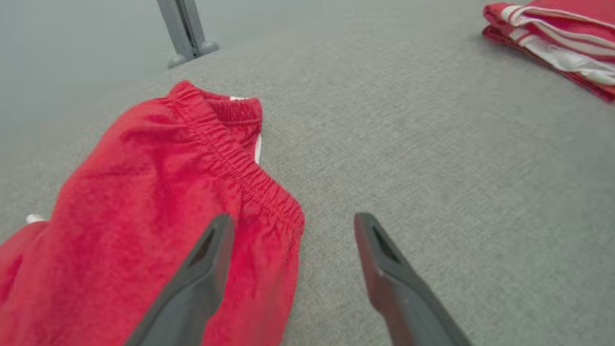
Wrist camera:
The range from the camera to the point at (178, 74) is 304 millimetres.
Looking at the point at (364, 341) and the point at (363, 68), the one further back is the point at (363, 68).
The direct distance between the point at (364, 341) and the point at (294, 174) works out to 105 millimetres.
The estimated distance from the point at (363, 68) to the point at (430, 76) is 60 millimetres.
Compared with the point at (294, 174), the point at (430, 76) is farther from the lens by 75 millimetres.
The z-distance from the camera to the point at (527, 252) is 177 millimetres.
